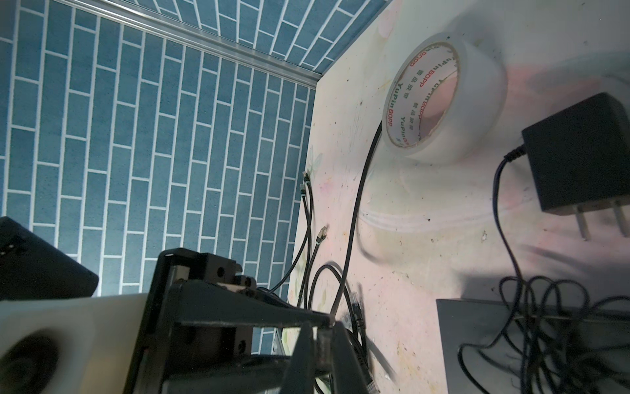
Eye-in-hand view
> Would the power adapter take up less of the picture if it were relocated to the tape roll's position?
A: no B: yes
B
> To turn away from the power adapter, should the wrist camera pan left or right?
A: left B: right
A
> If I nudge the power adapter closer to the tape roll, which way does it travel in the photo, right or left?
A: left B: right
A
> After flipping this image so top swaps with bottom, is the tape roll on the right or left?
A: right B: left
A
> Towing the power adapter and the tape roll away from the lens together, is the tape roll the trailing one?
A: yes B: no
B
